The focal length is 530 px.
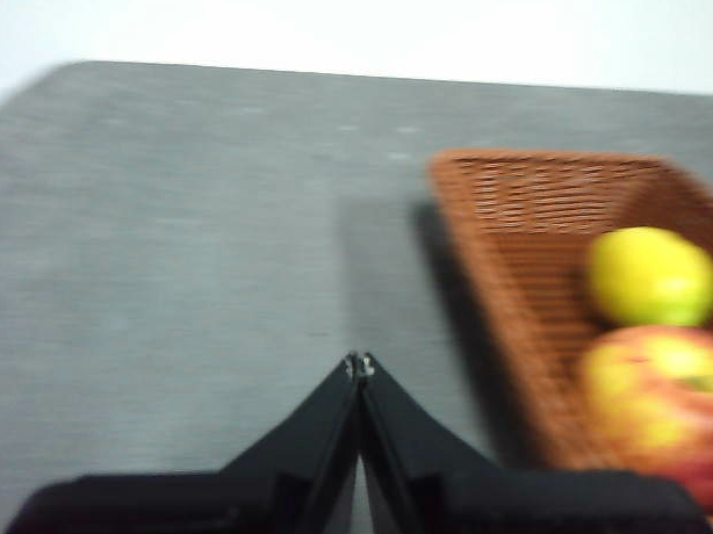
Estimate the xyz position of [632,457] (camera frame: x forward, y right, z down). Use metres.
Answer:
(0.214, 0.112, 0.077)

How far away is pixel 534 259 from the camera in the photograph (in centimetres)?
36.6

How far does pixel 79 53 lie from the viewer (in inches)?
25.80

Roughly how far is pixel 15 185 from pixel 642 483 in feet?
1.513

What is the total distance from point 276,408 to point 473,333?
124mm

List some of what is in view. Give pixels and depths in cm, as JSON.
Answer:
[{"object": "basket", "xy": [513, 242], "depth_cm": 38.2}, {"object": "small yellow-green lemon", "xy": [652, 276], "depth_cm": 27.4}, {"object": "apple", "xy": [659, 396], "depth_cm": 21.6}]

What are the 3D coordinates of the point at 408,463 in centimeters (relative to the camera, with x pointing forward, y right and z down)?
(8.0, 0.8, 3.0)

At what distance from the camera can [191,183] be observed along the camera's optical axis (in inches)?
16.92

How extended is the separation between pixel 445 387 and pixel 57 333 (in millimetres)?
207

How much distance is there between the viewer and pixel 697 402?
211 millimetres

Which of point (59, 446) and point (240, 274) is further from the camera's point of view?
point (240, 274)

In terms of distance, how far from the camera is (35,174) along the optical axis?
0.421 meters

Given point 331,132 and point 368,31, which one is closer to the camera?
point 331,132

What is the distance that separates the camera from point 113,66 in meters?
0.671

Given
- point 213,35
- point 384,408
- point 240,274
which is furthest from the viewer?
point 213,35

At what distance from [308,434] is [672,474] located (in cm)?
18.3

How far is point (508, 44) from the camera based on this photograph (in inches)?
27.84

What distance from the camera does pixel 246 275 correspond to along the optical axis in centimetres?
33.7
